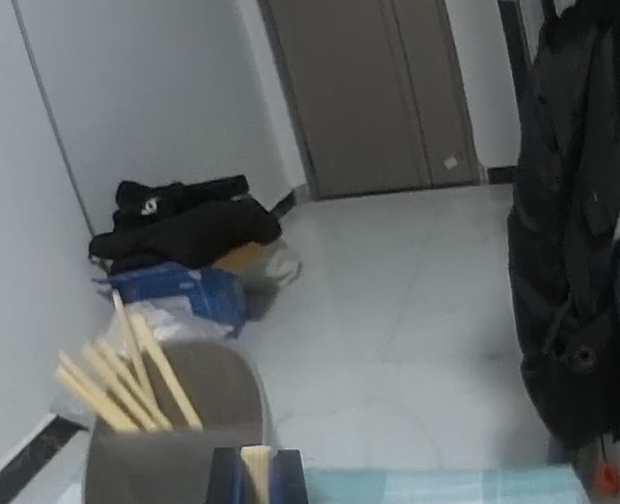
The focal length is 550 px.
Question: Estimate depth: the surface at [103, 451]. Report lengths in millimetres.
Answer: Looking through the camera, the surface at [103, 451] is about 277 mm away.

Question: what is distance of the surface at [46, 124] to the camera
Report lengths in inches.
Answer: The camera is separated from the surface at [46, 124] by 53.4 in.

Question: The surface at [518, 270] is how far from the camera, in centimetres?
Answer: From the lens, the surface at [518, 270] is about 53.0 cm away.

